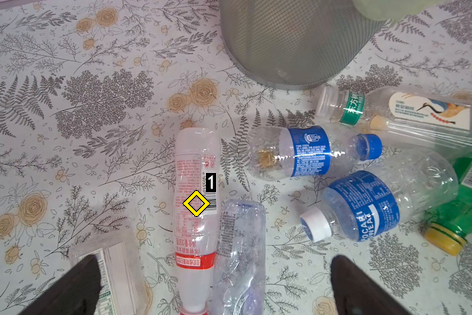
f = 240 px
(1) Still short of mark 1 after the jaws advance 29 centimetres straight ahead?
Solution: No
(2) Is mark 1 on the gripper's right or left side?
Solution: Left, that's it.
